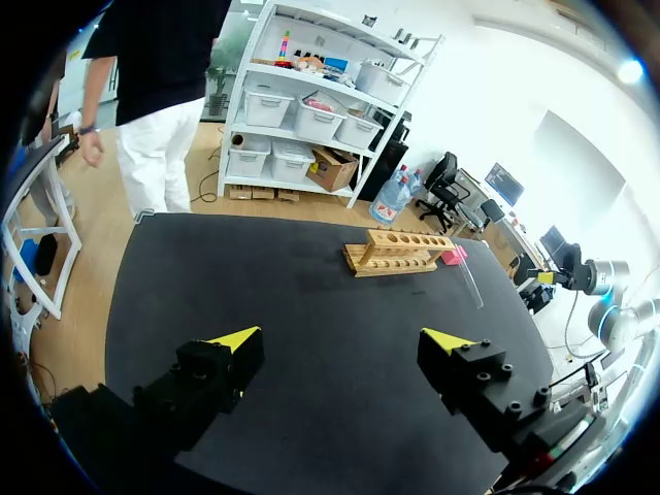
**i need the depth for the surface at column 218, row 169
Give it in centimeters.**
Estimated at 164 cm.

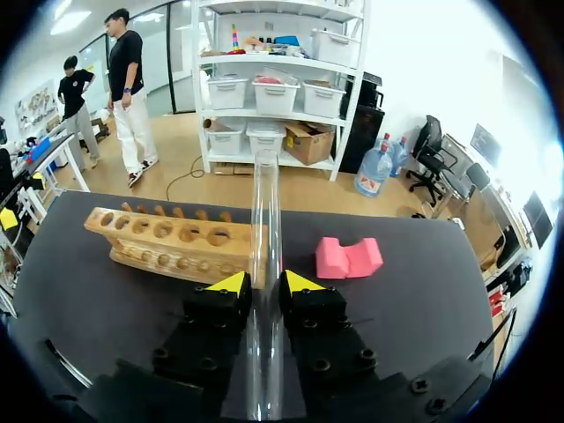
**i need the depth for the surface at column 387, row 271
Give it in centimeters.**
Estimated at 23 cm.

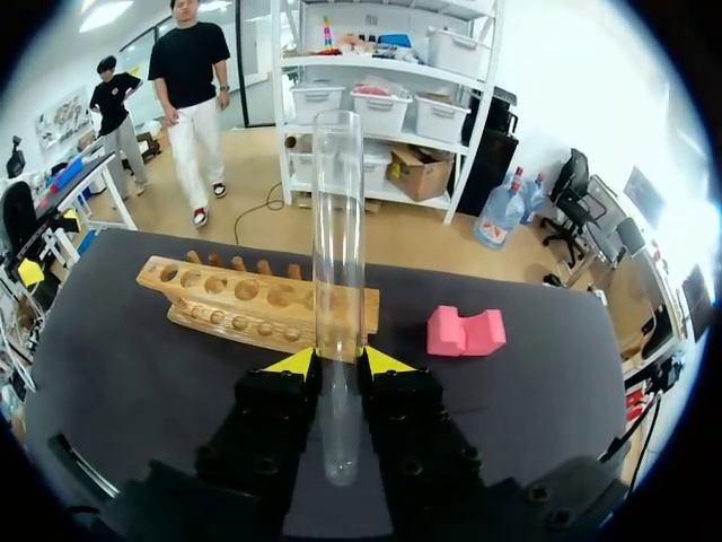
**i need the depth for the surface at column 144, row 318
Give it in centimeters.**
Estimated at 23 cm.

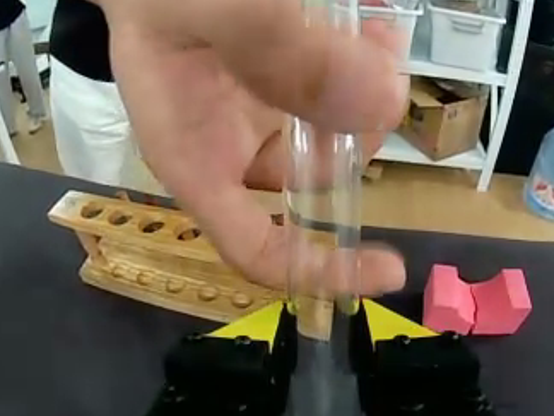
**i need the depth for the surface at column 447, row 160
Give it in centimeters.**
Estimated at 146 cm.

